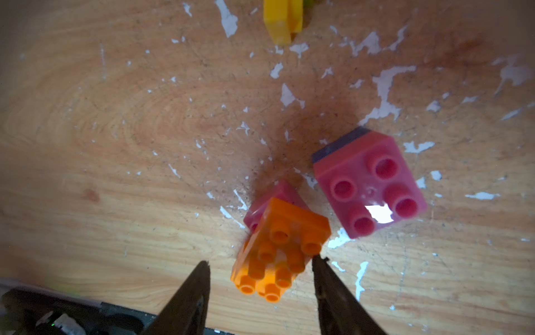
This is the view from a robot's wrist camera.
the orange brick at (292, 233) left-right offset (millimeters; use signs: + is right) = 13
